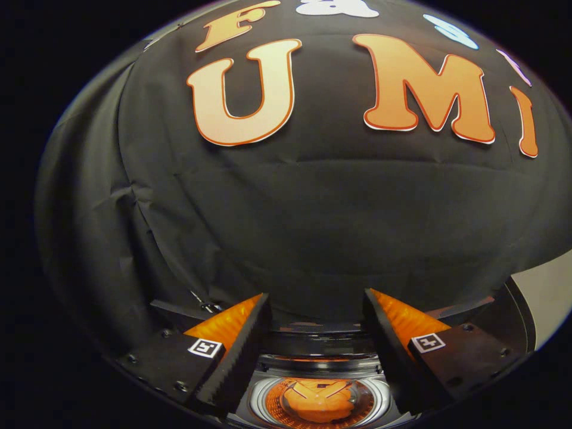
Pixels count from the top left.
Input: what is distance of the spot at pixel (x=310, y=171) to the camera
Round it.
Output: 43 cm
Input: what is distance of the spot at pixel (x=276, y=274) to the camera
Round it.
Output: 64 cm
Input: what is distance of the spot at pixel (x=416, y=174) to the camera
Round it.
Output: 35 cm
